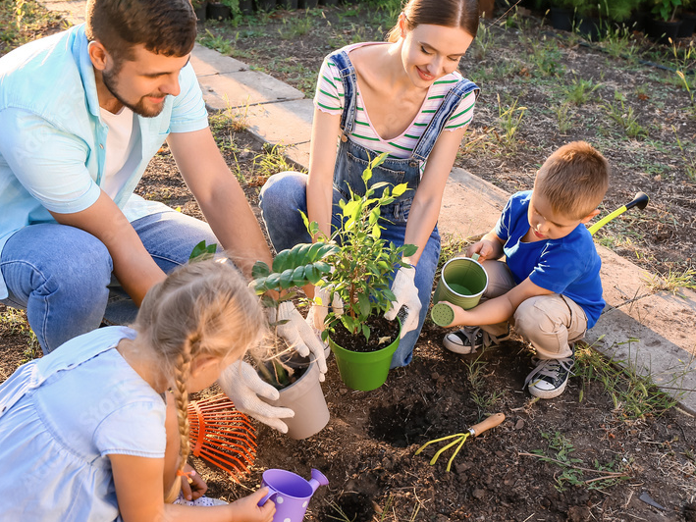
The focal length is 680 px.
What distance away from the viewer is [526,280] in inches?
87.8

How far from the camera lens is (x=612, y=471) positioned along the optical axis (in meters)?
1.94

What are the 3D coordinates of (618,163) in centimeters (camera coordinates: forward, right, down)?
(359, 141, -51)

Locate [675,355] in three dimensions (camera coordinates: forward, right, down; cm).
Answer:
(233, 111, 32)

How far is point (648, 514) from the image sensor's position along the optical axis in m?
1.83

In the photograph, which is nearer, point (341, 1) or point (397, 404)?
point (397, 404)

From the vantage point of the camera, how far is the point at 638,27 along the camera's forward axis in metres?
5.38

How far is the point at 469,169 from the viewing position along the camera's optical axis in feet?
11.3

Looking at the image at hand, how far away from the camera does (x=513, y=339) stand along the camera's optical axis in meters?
2.44

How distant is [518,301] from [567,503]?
65cm

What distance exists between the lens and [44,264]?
1.74 metres

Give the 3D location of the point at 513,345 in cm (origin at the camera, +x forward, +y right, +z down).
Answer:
(241, 59, 30)

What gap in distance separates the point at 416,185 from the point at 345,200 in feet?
0.84

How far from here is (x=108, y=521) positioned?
4.56 feet

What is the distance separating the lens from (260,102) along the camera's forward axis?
12.9 ft

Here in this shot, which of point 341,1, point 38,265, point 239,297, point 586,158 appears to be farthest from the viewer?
point 341,1

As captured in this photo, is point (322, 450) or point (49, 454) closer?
point (49, 454)

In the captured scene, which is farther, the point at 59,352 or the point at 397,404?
the point at 397,404

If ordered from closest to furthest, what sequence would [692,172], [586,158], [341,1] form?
[586,158] → [692,172] → [341,1]

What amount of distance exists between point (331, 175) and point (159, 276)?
2.10ft

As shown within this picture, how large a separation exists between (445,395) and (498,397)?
17cm

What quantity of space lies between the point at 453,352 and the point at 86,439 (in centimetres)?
133

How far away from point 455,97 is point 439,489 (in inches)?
48.0
